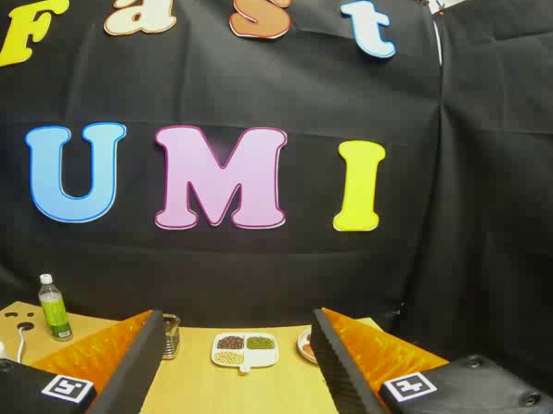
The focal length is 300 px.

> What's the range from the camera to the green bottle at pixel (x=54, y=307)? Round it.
57 cm
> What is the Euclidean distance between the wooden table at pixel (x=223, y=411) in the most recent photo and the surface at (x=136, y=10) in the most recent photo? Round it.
126 cm
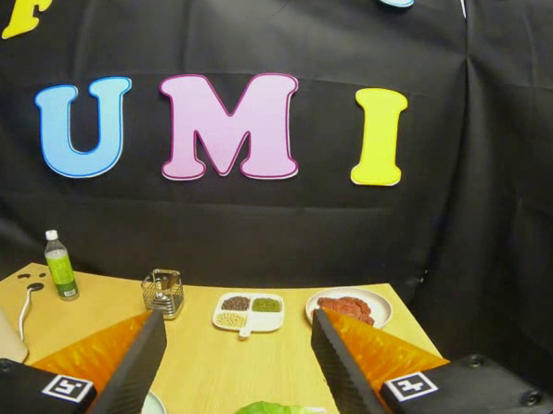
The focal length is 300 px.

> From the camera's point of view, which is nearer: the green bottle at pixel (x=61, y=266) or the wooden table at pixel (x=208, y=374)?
the wooden table
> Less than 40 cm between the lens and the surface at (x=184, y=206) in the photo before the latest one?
no
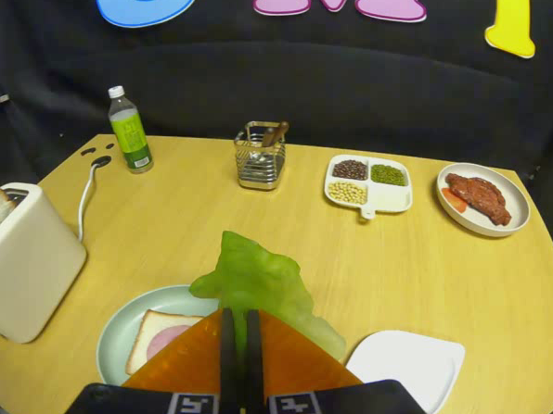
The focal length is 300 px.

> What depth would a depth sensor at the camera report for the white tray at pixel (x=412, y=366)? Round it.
28 cm
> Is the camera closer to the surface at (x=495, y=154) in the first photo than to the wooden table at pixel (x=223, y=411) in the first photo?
no
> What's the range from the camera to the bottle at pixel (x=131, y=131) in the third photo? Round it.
56 cm
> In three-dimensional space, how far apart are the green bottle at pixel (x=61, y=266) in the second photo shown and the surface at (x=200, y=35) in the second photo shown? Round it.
79 cm
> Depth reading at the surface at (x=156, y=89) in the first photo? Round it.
75 cm
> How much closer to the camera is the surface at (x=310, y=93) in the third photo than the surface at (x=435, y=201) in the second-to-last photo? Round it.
23 cm
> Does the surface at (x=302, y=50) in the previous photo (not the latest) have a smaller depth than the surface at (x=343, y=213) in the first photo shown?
yes
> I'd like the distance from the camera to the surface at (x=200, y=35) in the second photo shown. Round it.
68 cm
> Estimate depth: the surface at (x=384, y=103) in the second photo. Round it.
77 cm
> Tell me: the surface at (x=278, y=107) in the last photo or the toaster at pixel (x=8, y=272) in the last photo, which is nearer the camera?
the toaster at pixel (x=8, y=272) in the last photo
